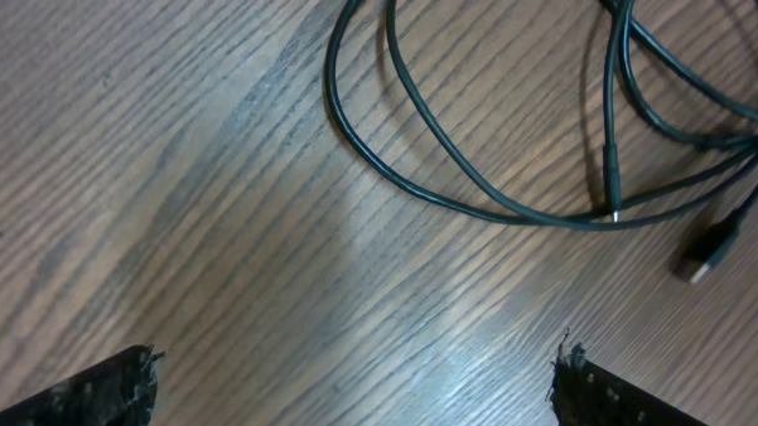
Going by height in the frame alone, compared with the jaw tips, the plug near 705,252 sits higher.
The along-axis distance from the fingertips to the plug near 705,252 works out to 12.8 cm.
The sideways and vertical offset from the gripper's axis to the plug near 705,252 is 19.4 cm right and 4.1 cm down.
